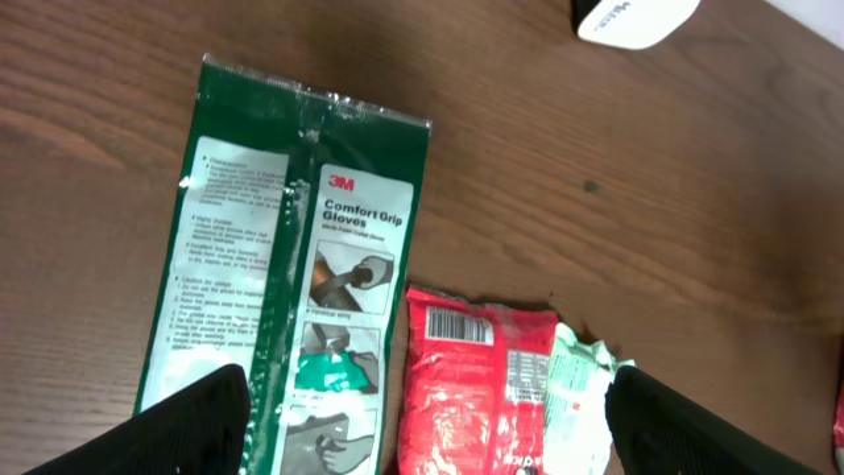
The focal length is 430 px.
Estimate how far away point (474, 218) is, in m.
0.31
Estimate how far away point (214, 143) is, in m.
0.24
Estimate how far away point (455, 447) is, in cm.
25.3
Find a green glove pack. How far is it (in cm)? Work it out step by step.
Position in the image: (303, 170)
Edge pixels: (166, 253), (399, 298)
Apparent span = sqrt((399 - 166)^2 + (298 - 253)^2) = 237 px
True span ≈ 13.3 cm
Depth = focal length * true span / apparent span = 430 * 13.3 / 237 = 24.1 cm
